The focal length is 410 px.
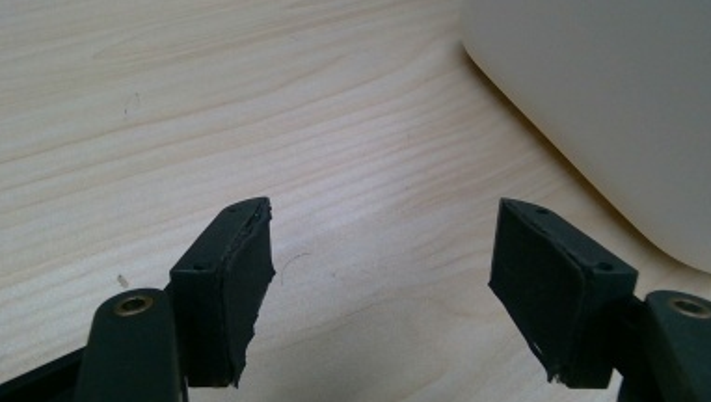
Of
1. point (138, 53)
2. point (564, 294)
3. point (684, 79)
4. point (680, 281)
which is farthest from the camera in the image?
point (138, 53)

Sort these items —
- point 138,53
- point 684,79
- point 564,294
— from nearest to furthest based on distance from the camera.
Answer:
point 564,294 → point 684,79 → point 138,53

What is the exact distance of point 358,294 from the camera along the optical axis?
0.444ft

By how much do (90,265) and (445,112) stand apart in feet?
0.501

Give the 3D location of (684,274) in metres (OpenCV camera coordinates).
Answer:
(0.122, 0.027, 0.150)

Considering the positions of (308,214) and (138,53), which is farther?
(138,53)

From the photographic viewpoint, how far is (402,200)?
15.7 centimetres

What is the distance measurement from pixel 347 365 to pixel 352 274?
30mm

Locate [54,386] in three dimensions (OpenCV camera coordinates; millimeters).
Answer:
(-46, 28, 60)

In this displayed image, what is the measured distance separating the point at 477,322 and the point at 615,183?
74 millimetres

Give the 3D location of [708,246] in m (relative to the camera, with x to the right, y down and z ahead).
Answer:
(0.114, 0.015, 0.131)

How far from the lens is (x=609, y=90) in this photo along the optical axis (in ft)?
0.450

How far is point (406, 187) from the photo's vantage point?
161 mm

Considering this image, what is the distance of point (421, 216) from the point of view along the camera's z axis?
0.154 meters

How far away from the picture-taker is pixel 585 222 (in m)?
0.159

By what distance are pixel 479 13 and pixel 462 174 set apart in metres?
0.072

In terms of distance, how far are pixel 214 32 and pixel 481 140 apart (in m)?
0.140

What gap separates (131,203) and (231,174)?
0.037 meters

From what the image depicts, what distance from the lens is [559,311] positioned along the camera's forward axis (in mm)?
75

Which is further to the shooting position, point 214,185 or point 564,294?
point 214,185

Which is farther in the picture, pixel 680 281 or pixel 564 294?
pixel 680 281

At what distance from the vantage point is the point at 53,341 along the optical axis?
0.390ft

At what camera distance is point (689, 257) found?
0.138 meters
